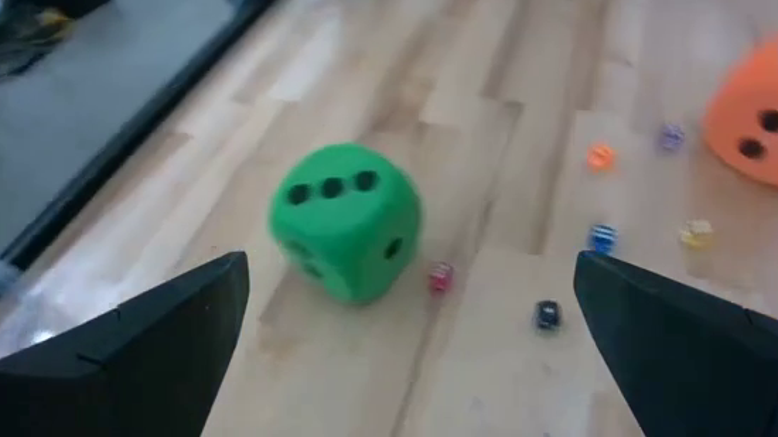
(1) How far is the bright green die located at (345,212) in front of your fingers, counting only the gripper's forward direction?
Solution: Approx. 156 millimeters.
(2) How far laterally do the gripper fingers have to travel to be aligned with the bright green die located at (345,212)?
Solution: Left: 27 millimeters.
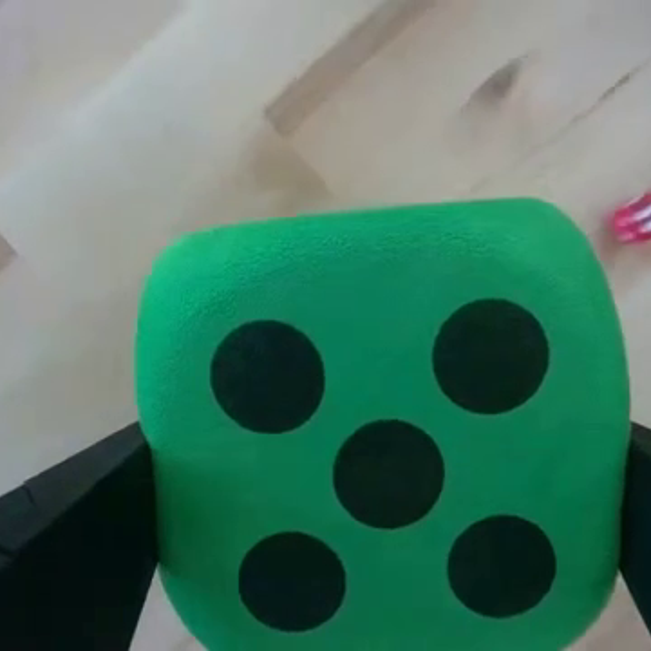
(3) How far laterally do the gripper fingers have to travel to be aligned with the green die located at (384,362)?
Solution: Left: 2 millimeters.
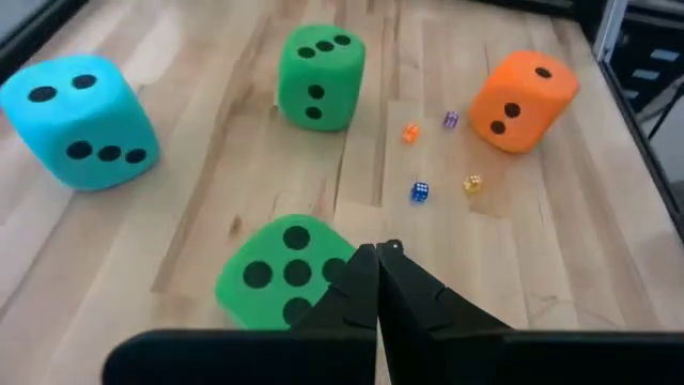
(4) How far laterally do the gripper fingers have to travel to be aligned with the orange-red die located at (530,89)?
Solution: Right: 171 millimeters.
